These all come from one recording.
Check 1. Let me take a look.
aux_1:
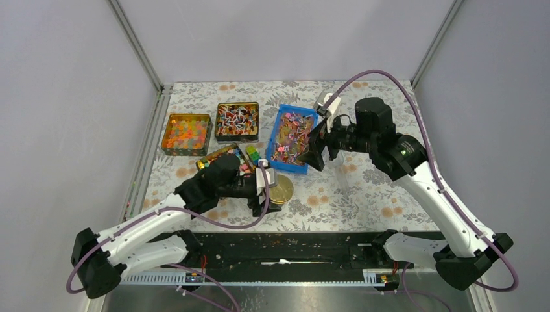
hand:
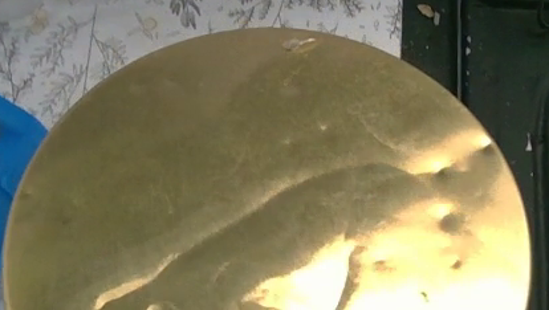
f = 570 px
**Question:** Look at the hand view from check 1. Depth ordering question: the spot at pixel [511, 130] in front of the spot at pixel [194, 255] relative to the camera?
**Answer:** no

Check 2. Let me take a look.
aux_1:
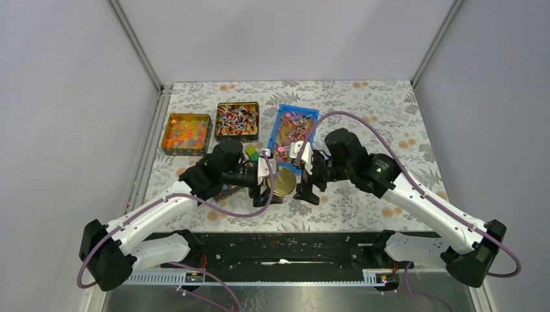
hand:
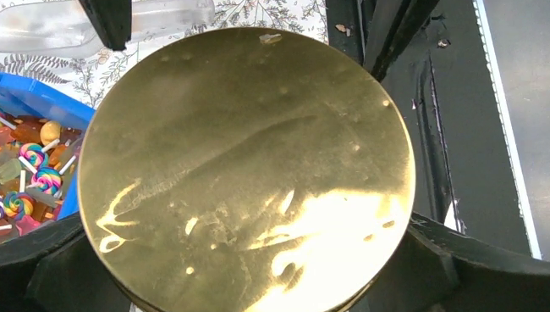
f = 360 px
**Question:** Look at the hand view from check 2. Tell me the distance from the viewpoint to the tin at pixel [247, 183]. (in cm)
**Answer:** 8.5

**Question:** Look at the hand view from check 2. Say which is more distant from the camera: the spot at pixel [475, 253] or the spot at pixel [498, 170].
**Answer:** spot at pixel [498, 170]

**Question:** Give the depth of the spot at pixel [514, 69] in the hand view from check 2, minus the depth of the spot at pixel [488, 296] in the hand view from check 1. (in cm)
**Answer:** 29.7

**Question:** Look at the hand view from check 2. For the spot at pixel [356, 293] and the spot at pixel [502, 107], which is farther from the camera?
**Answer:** spot at pixel [502, 107]

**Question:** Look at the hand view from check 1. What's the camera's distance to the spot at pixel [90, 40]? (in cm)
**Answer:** 39.2

